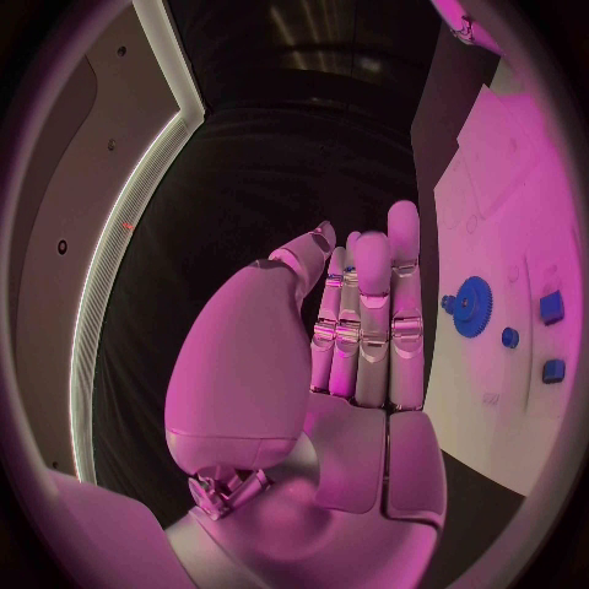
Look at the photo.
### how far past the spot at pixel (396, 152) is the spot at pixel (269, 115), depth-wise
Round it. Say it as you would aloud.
Nineteen centimetres.

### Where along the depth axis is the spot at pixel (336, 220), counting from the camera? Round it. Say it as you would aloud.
Sixty-five centimetres.

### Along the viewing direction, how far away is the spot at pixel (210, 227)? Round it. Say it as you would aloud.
Seventy-one centimetres.

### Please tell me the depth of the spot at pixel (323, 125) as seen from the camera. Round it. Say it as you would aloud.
Eighty-one centimetres.

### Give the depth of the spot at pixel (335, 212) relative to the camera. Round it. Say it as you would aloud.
Sixty-five centimetres.

